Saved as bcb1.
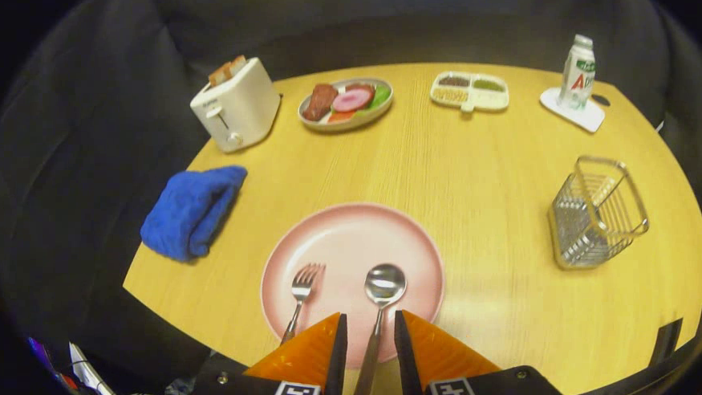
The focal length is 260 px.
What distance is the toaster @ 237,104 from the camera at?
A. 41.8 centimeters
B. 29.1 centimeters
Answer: A.
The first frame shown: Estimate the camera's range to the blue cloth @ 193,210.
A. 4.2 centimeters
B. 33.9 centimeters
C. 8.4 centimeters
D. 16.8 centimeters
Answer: B.
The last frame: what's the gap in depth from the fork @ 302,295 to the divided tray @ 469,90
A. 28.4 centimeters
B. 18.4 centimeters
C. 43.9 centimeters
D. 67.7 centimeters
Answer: B.
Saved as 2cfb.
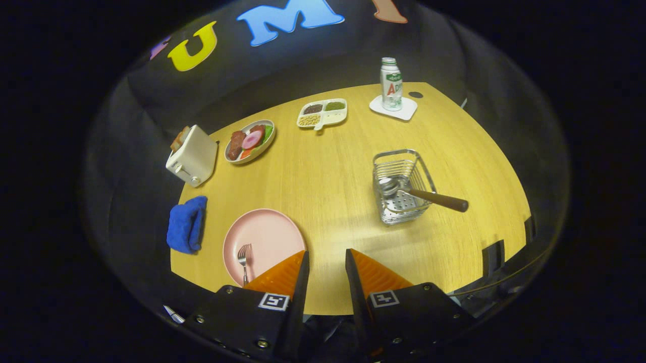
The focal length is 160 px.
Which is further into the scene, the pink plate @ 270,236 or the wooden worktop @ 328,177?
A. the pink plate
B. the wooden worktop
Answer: B.
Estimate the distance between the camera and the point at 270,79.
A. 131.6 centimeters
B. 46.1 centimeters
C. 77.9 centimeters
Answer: B.
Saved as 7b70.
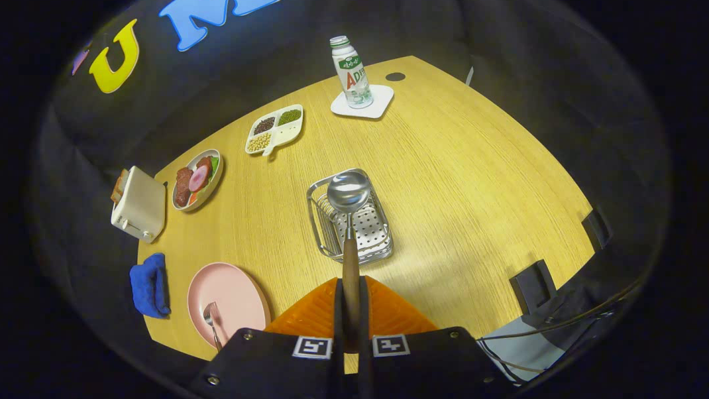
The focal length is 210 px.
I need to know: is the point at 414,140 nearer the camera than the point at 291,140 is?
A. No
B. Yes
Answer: B.
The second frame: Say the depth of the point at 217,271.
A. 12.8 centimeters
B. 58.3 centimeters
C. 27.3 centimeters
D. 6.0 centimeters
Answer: C.
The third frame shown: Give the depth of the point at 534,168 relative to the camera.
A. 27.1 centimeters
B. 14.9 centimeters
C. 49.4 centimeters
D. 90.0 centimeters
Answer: A.
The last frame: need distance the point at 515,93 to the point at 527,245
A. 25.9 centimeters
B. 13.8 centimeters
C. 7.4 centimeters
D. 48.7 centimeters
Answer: D.
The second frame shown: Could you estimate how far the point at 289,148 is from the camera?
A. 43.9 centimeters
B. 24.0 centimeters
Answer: A.
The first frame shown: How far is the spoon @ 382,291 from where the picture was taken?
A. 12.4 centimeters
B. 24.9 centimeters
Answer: B.
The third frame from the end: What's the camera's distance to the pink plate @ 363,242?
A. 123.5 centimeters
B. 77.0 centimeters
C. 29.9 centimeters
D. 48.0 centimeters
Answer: C.
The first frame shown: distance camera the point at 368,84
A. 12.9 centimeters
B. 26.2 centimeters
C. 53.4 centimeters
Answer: C.
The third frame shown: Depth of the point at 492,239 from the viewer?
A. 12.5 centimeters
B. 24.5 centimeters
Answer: B.
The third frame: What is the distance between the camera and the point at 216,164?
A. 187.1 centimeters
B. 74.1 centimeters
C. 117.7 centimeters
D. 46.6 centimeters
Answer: D.
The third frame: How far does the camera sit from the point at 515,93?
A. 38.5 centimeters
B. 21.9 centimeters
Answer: A.
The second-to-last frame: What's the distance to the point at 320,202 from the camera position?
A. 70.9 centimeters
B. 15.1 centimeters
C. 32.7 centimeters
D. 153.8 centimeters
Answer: C.
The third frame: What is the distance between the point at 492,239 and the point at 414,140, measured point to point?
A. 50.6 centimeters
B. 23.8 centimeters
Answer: B.
